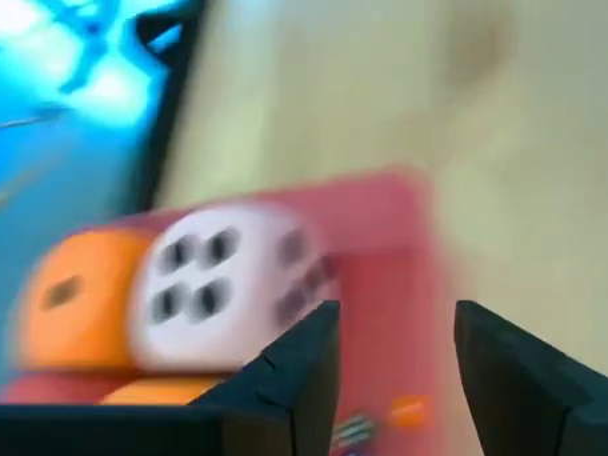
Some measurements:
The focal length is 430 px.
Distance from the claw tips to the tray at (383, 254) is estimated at 15.2 centimetres.
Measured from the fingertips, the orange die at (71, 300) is 20.2 centimetres away.
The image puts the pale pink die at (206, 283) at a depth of 19.7 centimetres.
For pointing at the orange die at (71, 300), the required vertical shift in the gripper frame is down.
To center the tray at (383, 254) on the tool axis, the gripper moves 0.7 centimetres to the right and 3.9 centimetres down.
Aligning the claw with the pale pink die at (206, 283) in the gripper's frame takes 7.8 centimetres to the left and 2.8 centimetres down.
